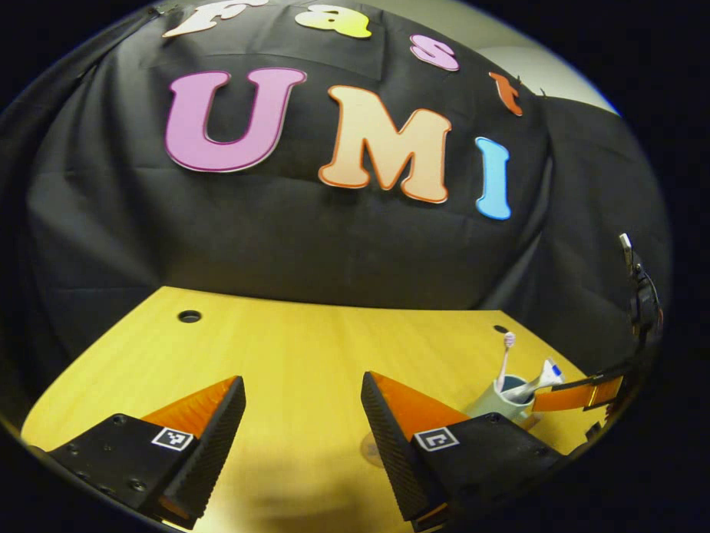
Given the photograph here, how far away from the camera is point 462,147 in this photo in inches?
22.75

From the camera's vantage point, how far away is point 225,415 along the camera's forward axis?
0.270 ft

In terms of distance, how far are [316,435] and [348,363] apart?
17.3 cm

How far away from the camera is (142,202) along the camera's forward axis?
38.9 centimetres

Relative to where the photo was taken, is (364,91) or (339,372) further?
(364,91)

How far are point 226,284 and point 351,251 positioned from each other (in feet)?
1.05

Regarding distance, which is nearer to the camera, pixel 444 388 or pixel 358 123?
pixel 444 388

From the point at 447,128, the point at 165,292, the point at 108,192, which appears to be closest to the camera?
the point at 108,192

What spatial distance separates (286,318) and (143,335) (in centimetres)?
30.3

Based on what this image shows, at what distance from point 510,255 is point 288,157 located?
2.555ft

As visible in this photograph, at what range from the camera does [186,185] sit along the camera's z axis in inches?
16.43

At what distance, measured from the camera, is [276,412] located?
24.4cm

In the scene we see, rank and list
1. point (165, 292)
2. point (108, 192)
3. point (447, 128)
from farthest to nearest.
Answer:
point (447, 128) > point (165, 292) > point (108, 192)

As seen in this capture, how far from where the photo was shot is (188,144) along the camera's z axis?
37.3 cm

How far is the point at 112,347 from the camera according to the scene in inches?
8.95

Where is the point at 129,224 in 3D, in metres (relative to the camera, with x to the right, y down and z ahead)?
(-0.521, -0.124, 0.390)

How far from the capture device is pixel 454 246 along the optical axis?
0.67 m

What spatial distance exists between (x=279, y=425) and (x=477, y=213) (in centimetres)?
73.4

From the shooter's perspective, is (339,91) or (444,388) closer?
(444,388)

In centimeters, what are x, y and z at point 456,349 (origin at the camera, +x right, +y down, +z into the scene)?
(24.0, 20.6, 50.2)

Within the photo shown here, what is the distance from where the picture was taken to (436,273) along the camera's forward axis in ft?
2.25

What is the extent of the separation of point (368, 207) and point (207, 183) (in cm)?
37.1

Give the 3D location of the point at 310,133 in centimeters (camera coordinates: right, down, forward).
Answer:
(-8.1, -33.1, 45.8)
